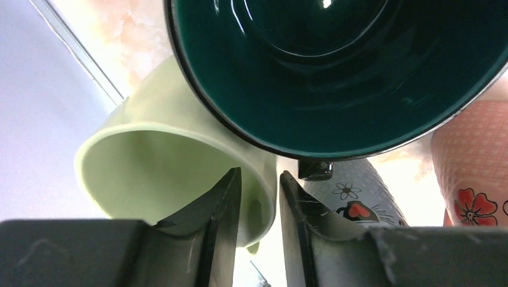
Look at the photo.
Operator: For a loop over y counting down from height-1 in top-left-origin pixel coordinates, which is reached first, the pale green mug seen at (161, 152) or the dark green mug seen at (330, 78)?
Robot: The pale green mug.
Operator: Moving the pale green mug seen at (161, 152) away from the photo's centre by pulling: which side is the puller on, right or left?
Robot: Left.
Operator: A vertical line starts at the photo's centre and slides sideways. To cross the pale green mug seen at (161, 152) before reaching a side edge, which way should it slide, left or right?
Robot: Left.
